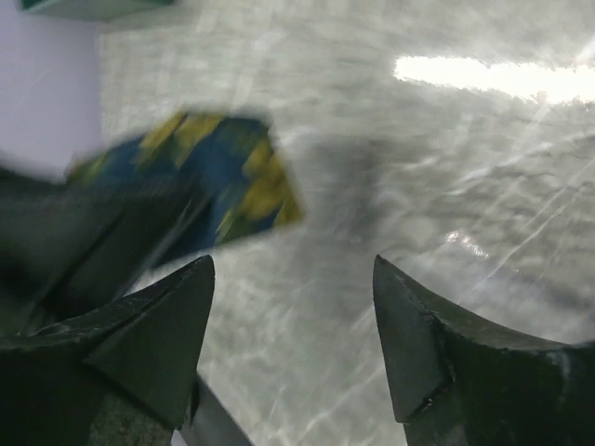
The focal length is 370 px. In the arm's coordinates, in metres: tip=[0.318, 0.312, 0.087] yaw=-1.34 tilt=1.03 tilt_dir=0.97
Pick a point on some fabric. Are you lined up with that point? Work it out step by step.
Fabric: pixel (226, 152)
Spot straight below the gripper: (400, 237)
Offset right in the picture: about -0.025 m
Offset up in the picture: about 0.046 m
Picture right, in the arm's axes = (cos(yaw), sin(yaw)) = (cos(-1.34), sin(-1.34)) = (0.229, -0.973)
Picture up, in the arm's axes = (-sin(yaw), cos(yaw)) = (0.973, 0.229)
Move = offset right * picture right + offset up * picture up = -0.025 * (0.229, -0.973) + 0.046 * (0.973, 0.229) = (0.039, 0.035) m
Goal = tip + move = (0.318, 0.312) + (0.039, 0.035) = (0.357, 0.347) m
Distance to move = sqrt(0.039^2 + 0.035^2) = 0.052 m
Lined up (within 0.02 m)? 0.052 >= 0.02, so no
